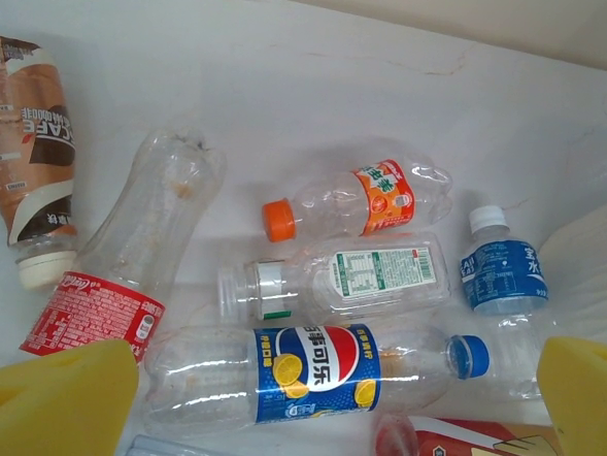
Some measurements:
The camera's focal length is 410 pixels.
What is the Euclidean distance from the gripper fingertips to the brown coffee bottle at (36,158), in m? Approx. 0.253 meters.
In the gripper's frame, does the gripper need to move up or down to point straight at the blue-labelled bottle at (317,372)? Down.
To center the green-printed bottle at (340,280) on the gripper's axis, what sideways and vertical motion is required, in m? 0.004 meters to the right and 0.089 meters down.
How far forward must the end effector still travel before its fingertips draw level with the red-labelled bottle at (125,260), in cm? Approx. 13.1 centimeters.
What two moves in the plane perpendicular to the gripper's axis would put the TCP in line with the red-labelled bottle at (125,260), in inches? 4.9 inches to the left and 2.3 inches down.
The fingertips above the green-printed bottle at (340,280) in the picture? No.
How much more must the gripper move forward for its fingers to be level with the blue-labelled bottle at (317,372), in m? Approx. 0.106 meters.
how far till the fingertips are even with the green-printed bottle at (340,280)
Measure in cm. Approx. 15.5 centimeters.
